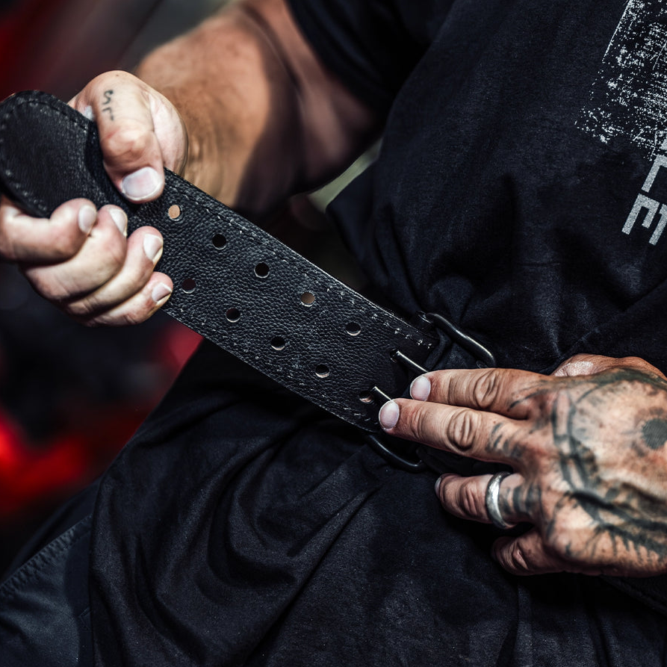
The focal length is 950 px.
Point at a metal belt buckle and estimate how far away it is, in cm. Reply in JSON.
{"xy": [420, 370], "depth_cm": 52.3}
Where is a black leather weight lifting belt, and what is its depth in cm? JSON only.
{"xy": [220, 269], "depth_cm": 50.8}
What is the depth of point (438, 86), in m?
0.548
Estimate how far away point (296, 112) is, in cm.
72.3
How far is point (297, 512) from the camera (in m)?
0.507
